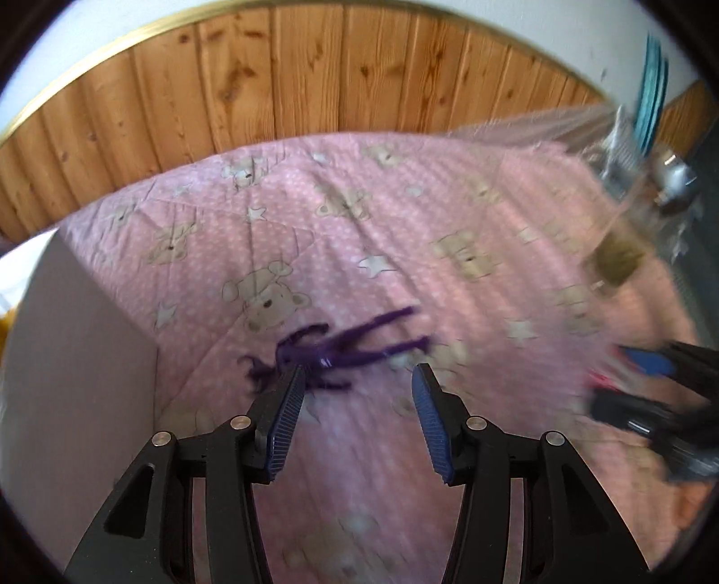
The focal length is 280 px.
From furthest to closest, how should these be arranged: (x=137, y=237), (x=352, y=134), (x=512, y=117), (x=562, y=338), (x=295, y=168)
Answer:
(x=512, y=117) → (x=352, y=134) → (x=295, y=168) → (x=137, y=237) → (x=562, y=338)

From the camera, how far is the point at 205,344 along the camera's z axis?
0.561 ft

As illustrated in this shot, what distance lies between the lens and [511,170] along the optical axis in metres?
0.35

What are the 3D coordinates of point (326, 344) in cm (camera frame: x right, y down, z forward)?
(-1.9, 3.0, 17.8)

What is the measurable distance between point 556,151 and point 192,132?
2.268ft

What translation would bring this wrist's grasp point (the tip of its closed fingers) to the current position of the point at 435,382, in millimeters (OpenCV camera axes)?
(30, -3, -33)

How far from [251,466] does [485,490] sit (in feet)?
0.20

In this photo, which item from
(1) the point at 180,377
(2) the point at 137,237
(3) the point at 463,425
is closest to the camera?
(3) the point at 463,425

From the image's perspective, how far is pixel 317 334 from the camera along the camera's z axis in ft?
0.60

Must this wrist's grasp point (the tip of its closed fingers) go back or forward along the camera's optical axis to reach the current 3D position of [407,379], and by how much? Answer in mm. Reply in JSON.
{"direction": "forward", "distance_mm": 38}

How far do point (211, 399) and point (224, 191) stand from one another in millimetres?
228

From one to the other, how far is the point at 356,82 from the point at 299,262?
28.3 centimetres

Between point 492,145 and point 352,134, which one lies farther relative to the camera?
point 492,145

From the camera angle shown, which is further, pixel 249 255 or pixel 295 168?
pixel 295 168

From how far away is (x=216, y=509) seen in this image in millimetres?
41

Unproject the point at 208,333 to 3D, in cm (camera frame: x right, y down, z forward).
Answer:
(-10.5, 2.5, 17.7)

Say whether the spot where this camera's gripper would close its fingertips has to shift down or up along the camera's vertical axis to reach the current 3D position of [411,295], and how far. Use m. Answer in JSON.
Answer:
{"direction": "up", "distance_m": 0.036}

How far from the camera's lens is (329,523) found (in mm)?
115

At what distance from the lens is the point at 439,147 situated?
0.36 m

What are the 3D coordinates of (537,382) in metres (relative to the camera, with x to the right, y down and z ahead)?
(0.135, 0.063, 0.167)

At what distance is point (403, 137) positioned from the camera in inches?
14.39

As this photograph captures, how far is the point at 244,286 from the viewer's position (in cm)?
20.1

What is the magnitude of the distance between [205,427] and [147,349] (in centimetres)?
6.9

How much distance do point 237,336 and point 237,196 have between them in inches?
6.66

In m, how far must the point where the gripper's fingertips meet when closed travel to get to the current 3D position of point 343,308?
0.07

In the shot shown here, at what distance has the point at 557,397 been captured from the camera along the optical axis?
15.9cm

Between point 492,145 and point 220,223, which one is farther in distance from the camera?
point 492,145
